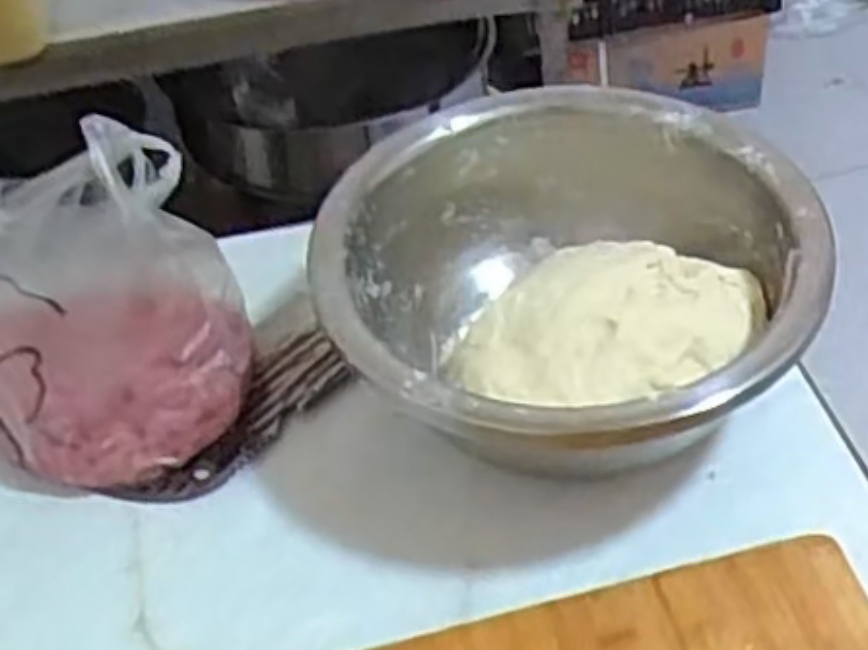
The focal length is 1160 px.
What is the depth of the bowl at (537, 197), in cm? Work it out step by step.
Endpoints: (308, 279), (836, 279)
Physical span ≈ 29.5 cm
Span in pixels = 836 − 308 = 528 px
Distance = focal length × physical span / span in pixels = 1160 × 29.5 / 528 = 64.8 cm
